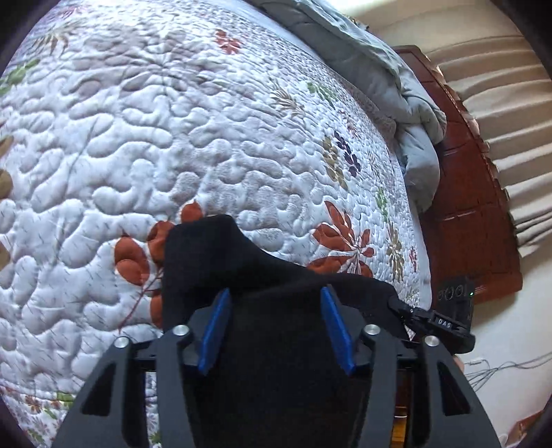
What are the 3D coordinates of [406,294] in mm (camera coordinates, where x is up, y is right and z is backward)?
(-151, 327, -442)

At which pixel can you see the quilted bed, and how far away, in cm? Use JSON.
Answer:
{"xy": [173, 138], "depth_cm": 13.0}

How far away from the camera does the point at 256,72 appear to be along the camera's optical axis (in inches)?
9.08

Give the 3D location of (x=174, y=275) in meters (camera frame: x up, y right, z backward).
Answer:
(-0.022, -0.056, -0.106)

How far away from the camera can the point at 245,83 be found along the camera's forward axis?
7.97 inches

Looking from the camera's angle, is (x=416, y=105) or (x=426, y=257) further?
(x=426, y=257)

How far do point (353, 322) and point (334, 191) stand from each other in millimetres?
210

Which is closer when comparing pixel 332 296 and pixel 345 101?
pixel 332 296

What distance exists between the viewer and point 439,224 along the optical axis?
0.834m

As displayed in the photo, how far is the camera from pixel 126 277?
94 millimetres

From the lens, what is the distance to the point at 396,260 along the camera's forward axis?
38.5 centimetres

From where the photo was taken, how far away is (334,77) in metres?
0.483

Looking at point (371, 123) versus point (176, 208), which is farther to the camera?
point (371, 123)

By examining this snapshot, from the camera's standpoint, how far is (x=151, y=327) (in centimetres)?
9.7

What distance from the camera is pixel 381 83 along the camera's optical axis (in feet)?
1.714

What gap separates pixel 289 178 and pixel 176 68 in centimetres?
16.4

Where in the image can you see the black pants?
(276, 345)

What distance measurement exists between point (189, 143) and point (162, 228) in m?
0.068

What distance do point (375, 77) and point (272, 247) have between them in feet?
2.403
